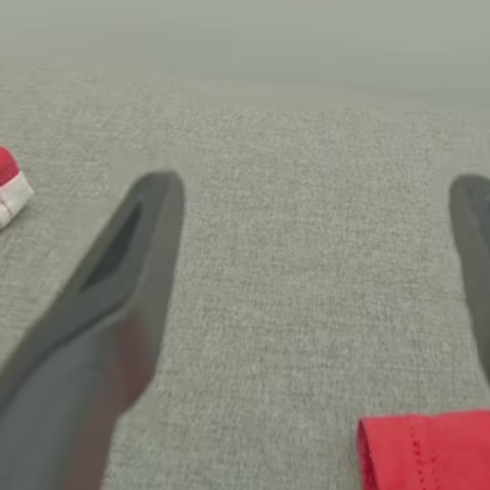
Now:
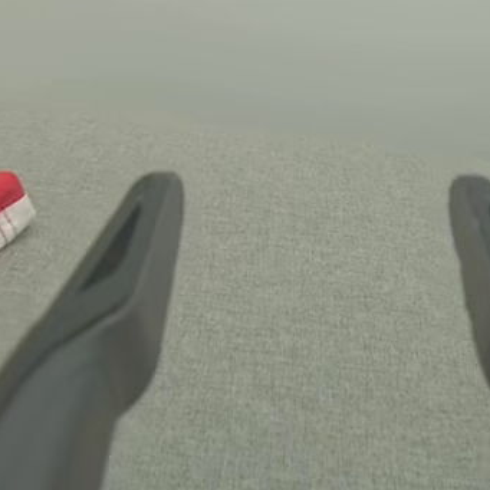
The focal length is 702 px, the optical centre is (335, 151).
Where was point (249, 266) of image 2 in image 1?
[275, 248]
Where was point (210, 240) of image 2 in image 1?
[230, 218]
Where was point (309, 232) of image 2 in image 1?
[341, 205]
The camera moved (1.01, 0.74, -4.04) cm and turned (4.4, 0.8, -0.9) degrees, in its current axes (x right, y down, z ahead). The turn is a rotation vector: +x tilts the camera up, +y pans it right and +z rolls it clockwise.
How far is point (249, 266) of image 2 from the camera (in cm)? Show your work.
In image 1: (275, 248)
Lens distortion: small
Without the rotation = (275, 248) rotated by (-4.4, -0.8, 0.9) degrees = (262, 303)
Disparity in y = 303 - 266 = 37 px
Pixels from centre = 303 - 151 = 152 px
Depth = (focal length × move down - pixels from centre × move ahead) / disparity = (702 × 0.74 - 152 × (-4.04)) / 37 = (519.48 - (-614.08)) / 37 = 1133.56 / 37 = 30.6 cm
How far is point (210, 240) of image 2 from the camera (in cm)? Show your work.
In image 1: (230, 218)
Lens distortion: small
Without the rotation = (230, 218) rotated by (-4.4, -0.8, 0.9) degrees = (217, 271)
Disparity in y = 271 - 240 = 31 px
Pixels from centre = 271 - 151 = 120 px
Depth = (focal length × move down - pixels from centre × move ahead) / disparity = (702 × 0.74 - 120 × (-4.04)) / 31 = (519.48 - (-484.8)) / 31 = 1004.28 / 31 = 32.4 cm
